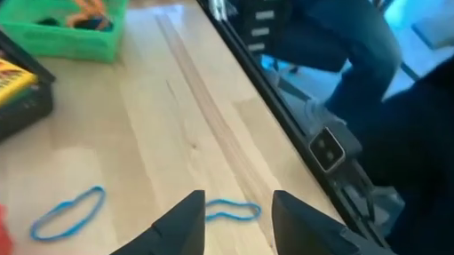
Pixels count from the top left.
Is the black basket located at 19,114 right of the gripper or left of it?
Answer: left
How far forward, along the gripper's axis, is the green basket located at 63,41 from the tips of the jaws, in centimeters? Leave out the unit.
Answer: 31.5
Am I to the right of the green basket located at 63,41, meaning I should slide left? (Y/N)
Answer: Y.
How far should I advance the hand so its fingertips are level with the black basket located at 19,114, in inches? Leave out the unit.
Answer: 8.5
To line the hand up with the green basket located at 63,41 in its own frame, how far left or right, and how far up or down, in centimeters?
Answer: 21.0 to the left, 6.7 up
